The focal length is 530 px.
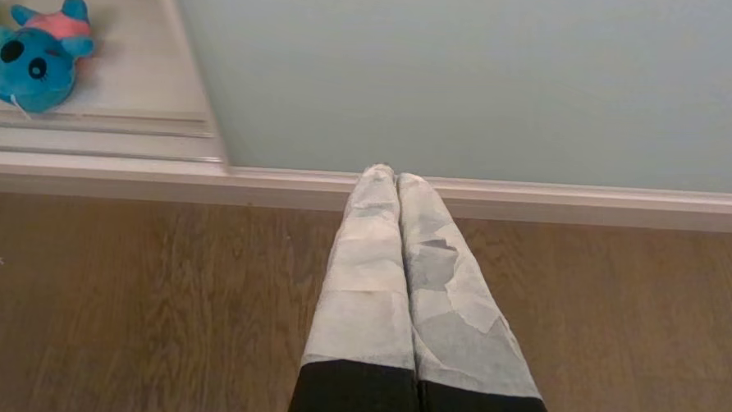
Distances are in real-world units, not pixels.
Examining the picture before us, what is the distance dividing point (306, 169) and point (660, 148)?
1.555ft

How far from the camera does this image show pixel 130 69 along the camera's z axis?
810 mm

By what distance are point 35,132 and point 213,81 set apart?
0.362 metres

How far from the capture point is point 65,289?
72.6 centimetres

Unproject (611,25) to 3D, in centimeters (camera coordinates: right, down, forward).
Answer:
(23.5, -17.3, 51.5)

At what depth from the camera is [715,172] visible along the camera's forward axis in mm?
744

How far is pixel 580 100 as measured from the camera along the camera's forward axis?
1.992 feet

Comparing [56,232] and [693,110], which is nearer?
[693,110]

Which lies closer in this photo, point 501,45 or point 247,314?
point 501,45

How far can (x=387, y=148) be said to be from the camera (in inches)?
27.61

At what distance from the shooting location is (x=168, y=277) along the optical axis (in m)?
0.746

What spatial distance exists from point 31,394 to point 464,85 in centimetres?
66.9

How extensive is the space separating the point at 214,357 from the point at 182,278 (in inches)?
5.02

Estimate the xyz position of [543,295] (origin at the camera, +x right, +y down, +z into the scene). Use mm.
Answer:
(269, 137, 810)

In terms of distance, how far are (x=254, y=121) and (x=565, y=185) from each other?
1.482 feet

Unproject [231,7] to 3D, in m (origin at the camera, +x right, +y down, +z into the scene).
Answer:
(-0.129, -0.188, 0.497)

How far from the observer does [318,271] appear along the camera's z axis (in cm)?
77.1

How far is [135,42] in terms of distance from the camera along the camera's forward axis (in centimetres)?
83.3

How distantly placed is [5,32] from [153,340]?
505mm

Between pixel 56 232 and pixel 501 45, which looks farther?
pixel 56 232

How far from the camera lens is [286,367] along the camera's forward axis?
2.292 feet

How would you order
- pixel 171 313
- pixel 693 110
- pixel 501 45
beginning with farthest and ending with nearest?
pixel 171 313 > pixel 693 110 > pixel 501 45

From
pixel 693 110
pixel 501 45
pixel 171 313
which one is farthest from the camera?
pixel 171 313
